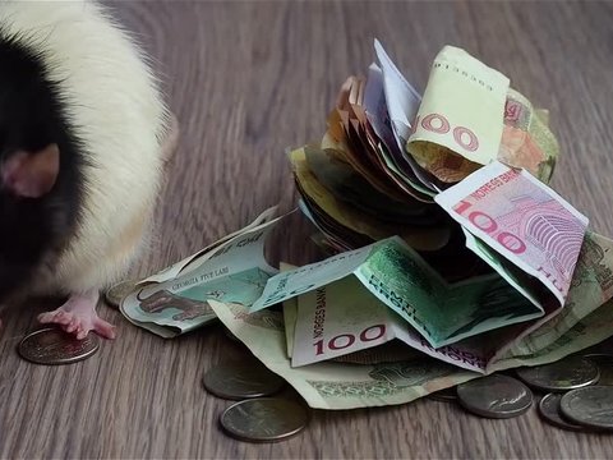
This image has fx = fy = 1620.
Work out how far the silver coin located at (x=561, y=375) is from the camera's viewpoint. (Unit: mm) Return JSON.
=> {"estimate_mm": 459}
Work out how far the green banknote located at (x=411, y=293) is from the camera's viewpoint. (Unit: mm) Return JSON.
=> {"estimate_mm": 475}
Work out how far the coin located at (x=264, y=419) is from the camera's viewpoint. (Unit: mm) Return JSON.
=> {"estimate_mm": 451}
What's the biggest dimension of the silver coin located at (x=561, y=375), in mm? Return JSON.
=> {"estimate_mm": 23}
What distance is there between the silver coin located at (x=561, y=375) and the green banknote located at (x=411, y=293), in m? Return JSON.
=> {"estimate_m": 0.05}
